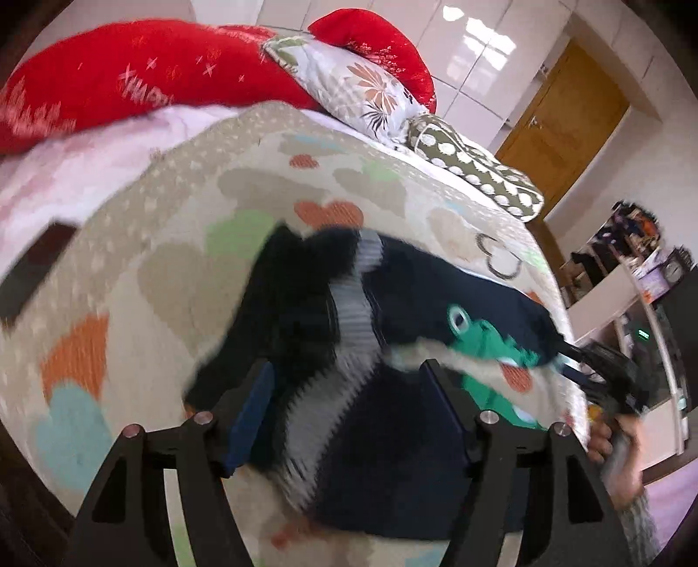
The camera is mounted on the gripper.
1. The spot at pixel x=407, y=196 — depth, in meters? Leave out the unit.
0.427
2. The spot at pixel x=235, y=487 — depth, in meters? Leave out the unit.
0.135
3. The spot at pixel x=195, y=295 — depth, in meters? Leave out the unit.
0.210
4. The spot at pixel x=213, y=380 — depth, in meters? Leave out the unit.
0.169
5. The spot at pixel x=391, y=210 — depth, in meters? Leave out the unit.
0.386
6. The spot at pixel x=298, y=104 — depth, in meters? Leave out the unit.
0.519
